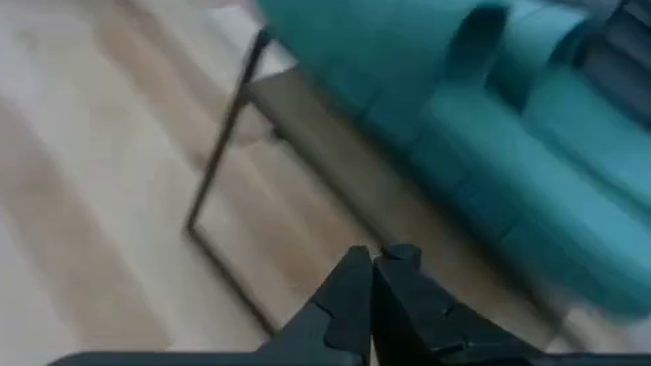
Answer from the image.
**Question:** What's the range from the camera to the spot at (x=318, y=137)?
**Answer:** 23.0 cm

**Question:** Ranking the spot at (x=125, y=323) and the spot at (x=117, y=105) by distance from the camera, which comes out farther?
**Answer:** the spot at (x=117, y=105)

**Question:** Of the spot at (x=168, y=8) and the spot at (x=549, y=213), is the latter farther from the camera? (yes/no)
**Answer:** no

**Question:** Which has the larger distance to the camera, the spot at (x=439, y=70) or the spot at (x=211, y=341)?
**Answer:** the spot at (x=211, y=341)

